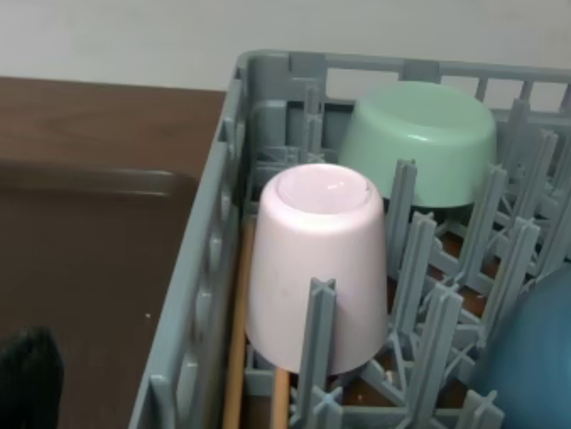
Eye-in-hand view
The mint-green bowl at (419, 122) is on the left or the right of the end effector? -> right
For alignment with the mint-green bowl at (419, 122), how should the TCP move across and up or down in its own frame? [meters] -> right 0.064 m and down 0.051 m
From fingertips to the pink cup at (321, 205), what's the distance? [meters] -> around 0.155 m
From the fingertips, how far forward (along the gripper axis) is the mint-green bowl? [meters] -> around 0.269 m
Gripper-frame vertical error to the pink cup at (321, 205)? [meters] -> down 0.048 m
